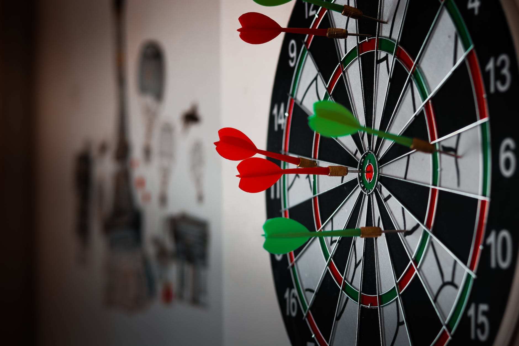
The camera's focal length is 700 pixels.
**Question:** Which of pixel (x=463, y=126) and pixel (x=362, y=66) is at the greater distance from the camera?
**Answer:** pixel (x=362, y=66)

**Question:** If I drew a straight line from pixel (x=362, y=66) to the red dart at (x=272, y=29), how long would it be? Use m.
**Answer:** 0.078

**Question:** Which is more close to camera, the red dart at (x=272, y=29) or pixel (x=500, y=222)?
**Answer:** pixel (x=500, y=222)

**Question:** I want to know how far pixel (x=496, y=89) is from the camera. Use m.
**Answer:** 0.447

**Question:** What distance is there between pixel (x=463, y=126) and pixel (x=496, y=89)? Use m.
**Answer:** 0.035

